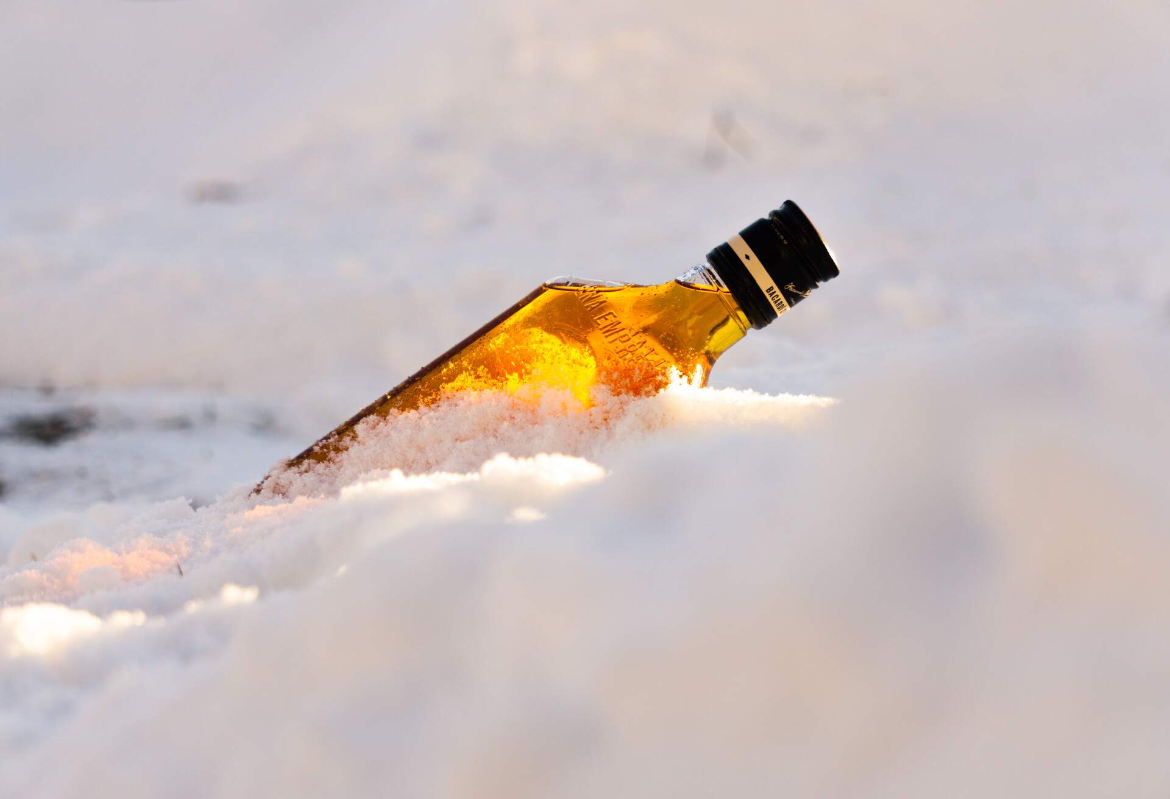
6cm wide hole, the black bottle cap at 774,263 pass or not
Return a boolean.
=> true
